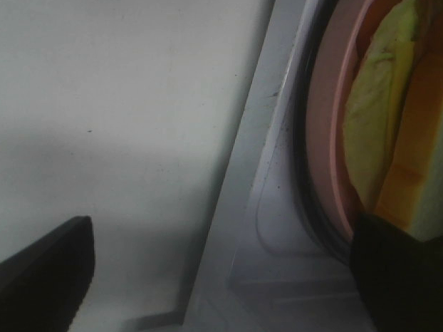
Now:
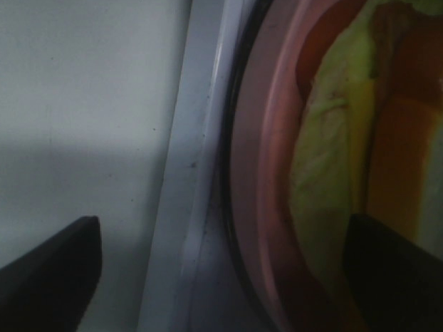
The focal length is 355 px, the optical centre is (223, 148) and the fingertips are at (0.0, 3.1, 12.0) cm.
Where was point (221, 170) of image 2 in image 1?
[295, 99]
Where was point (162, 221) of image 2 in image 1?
[244, 137]
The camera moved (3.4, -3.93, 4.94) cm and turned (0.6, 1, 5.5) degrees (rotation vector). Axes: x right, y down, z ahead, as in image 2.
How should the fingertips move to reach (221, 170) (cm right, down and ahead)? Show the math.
In image 1: (295, 99)
Lens distortion: small
Corrected for the turn = (295, 99) rotated by (-0.6, -1, -5.5) degrees = (284, 97)
Shift in y = 97 − 170 = -73 px
Pixels from centre = 97 − 148 = -51 px
Depth = (focal length × move down − pixels from centre × move ahead) / shift = (355 × (-3.93) − (-51) × 4.94) / (-73) = (-1395.15 − (-251.94)) / (-73) = -1143.21 / (-73) = 15.7 cm
Right of the camera = (x − centre x) × depth / focal length = (221 − 223) × 15.7 / 355 = -0.1 cm
Down from the camera = (y − centre y) × depth / focal length = (170 − 148) × 15.7 / 355 = 1.0 cm
From the fingertips = (right, down, depth) − fingertips = (-0.1, 1.0, 15.7) − (0.0, 3.1, 12.0) = (-0.1, -2.1, 3.7) cm
Between the fingers? no
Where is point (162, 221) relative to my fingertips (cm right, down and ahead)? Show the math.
In image 1: (244, 137)
Lens distortion: small
Corrected for the turn = (244, 137) rotated by (-0.6, -1, -5.5) degrees = (237, 139)
Shift in y = 139 − 221 = -82 px
Pixels from centre = 139 − 148 = -9 px
Depth = (focal length × move down − pixels from centre × move ahead) / shift = (355 × (-3.93) − (-9) × 4.94) / (-82) = (-1395.15 − (-44.46)) / (-82) = -1350.69 / (-82) = 16.5 cm
Right of the camera = (x − centre x) × depth / focal length = (162 − 223) × 16.5 / 355 = -2.8 cm
Down from the camera = (y − centre y) × depth / focal length = (221 − 148) × 16.5 / 355 = 3.4 cm
From the fingertips = (right, down, depth) − fingertips = (-2.8, 3.4, 16.5) − (0.0, 3.1, 12.0) = (-2.8, 0.3, 4.5) cm
Between the fingers? no
